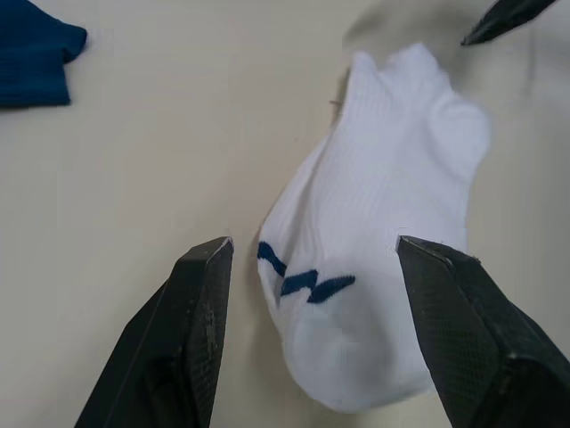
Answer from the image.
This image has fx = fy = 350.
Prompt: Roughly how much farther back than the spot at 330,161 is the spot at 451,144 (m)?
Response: 0.029

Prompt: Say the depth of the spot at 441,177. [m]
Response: 0.185

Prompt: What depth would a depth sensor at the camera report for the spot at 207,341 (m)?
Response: 0.071

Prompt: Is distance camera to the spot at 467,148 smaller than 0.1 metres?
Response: no

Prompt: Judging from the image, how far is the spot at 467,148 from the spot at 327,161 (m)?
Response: 0.092

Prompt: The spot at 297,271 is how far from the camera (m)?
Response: 0.127

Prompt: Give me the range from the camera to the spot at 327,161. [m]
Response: 0.172

